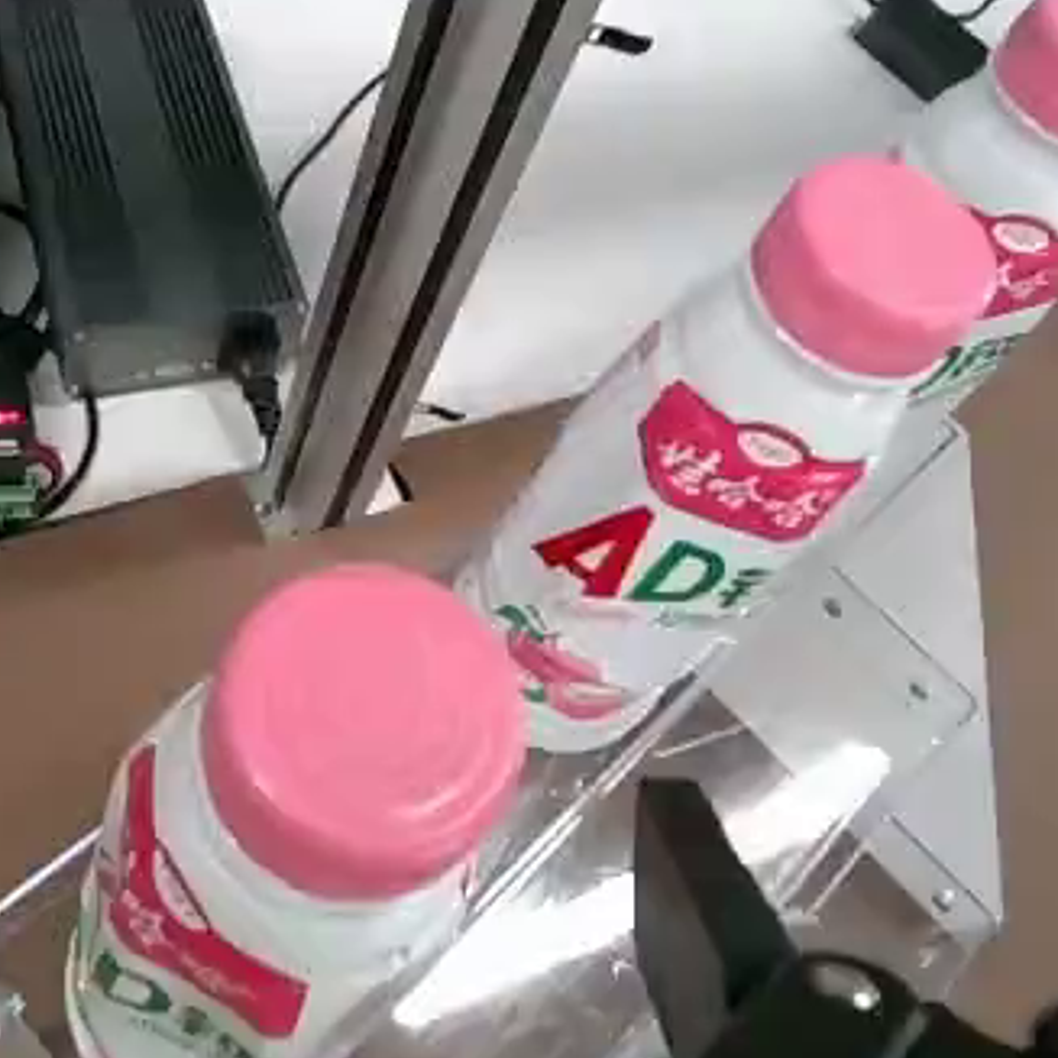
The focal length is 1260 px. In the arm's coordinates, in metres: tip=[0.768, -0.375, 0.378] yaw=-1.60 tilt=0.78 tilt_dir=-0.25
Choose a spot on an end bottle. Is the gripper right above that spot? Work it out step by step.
End bottle: pixel (308, 855)
Spot straight below the gripper: (276, 796)
Error right in the picture ≈ 0.004 m
Error up in the picture ≈ -0.008 m
Picture right, in the arm's axes = (cos(yaw), sin(yaw)) = (cos(-1.60), sin(-1.60)) = (-0.029, -1.000)
Picture up, in the arm's axes = (-sin(yaw), cos(yaw)) = (1.000, -0.029)
Move = error right * picture right + error up * picture up = 0.004 * (-0.029, -1.000) + (-0.008) * (1.000, -0.029) = (-0.008, -0.004) m
Target = tip + move = (0.768, -0.375) + (-0.008, -0.004) = (0.760, -0.379) m
Distance to move = sqrt((-0.008)^2 + (-0.004)^2) = 0.009 m
Lined up (within 0.02 m)? 0.009 < 0.02, so yes
